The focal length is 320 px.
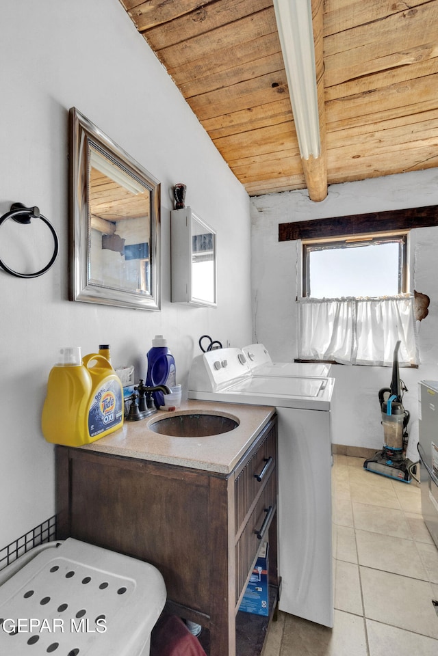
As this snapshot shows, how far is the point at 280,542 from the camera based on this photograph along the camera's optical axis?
142 centimetres

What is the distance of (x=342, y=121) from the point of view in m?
2.16

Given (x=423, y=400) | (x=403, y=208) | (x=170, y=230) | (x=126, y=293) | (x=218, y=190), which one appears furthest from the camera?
(x=403, y=208)

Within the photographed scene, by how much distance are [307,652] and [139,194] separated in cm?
201

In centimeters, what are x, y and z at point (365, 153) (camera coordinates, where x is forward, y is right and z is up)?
(255, 117, 140)

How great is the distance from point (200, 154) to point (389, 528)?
269cm

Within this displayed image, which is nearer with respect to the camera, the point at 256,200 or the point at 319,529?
the point at 319,529

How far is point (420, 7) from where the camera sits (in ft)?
4.50

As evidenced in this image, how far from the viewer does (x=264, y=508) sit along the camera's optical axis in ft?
3.99

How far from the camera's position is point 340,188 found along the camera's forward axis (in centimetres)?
308

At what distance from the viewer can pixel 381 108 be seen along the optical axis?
2035 millimetres

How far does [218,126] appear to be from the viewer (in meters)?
2.16

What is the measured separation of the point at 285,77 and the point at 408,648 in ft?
9.01

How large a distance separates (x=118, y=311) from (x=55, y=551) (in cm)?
79

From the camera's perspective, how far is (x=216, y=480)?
820mm

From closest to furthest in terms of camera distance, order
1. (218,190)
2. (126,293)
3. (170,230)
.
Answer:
1. (126,293)
2. (170,230)
3. (218,190)

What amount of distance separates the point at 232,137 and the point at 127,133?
119 centimetres

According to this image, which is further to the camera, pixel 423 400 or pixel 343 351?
pixel 343 351

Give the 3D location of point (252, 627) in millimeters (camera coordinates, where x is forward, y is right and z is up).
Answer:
(1326, 141, -1251)

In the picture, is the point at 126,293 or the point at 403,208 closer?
the point at 126,293

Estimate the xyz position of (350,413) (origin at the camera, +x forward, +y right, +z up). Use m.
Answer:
(3.02, 1.25, -0.82)

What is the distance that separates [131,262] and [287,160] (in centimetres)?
194

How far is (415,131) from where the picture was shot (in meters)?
2.28
